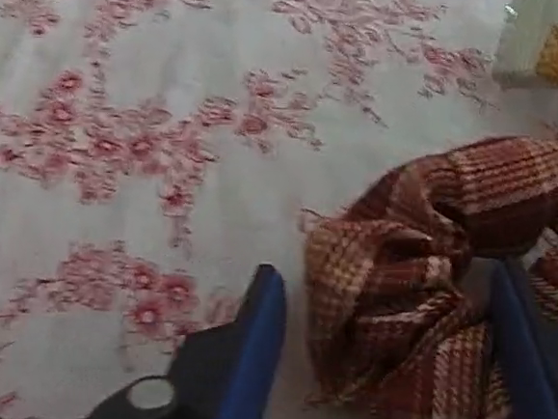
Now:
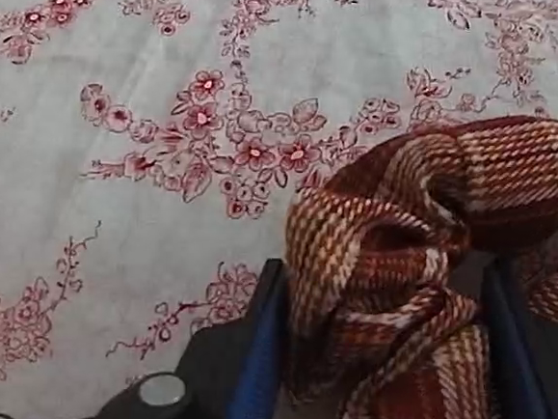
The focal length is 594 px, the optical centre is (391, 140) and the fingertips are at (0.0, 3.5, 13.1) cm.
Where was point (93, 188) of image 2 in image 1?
out of view
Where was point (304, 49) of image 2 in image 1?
[156, 51]
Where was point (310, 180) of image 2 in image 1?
[151, 168]
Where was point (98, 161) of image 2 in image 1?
out of view
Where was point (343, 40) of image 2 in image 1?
[192, 42]
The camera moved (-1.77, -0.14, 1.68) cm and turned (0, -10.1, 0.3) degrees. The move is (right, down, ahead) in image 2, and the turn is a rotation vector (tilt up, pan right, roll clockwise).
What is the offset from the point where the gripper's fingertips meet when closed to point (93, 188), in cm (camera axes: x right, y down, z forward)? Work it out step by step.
Match in image 1: out of view, so can't triangulate
Estimated depth: about 14.0 cm
Right of the camera: about -7.8 cm
Down from the camera: about 1.3 cm
Offset = (right, down, depth) - fingertips = (-7.8, 1.3, 14.0) - (0.0, 3.5, 13.1) = (-7.8, -2.2, 0.9) cm
Is that point where the fingertips would close? no
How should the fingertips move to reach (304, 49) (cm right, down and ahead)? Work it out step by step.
Match in image 1: (156, 51)
Lens distortion: too large to triangulate
Estimated depth: about 17.6 cm
Right of the camera = (x - centre x) * depth / focal length = (304 - 391) * 17.6 / 594 = -2.6 cm
Down from the camera = (y - centre y) * depth / focal length = (49 - 140) * 17.6 / 594 = -2.7 cm
Offset = (right, down, depth) - fingertips = (-2.6, -2.7, 17.6) - (0.0, 3.5, 13.1) = (-2.6, -6.2, 4.5) cm
Is that point where the fingertips would close? no
